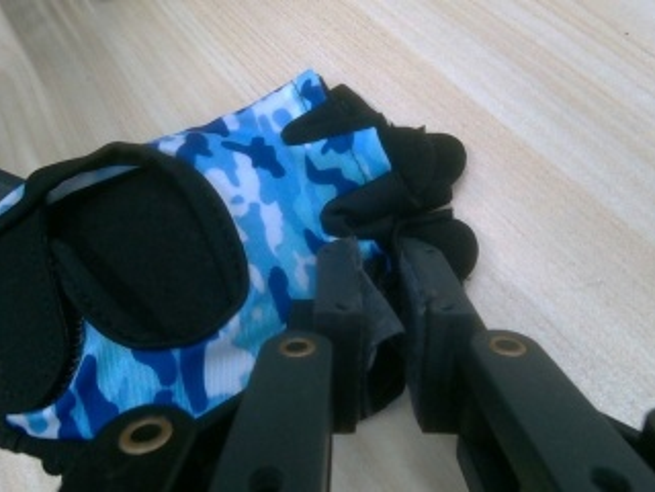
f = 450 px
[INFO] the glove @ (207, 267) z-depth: 10 centimetres
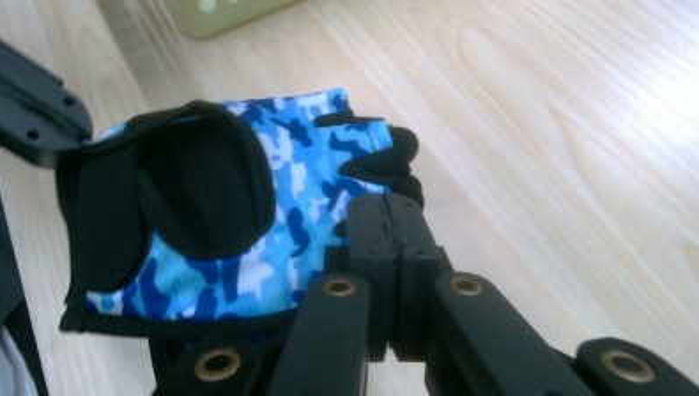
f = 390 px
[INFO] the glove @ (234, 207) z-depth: 10 centimetres
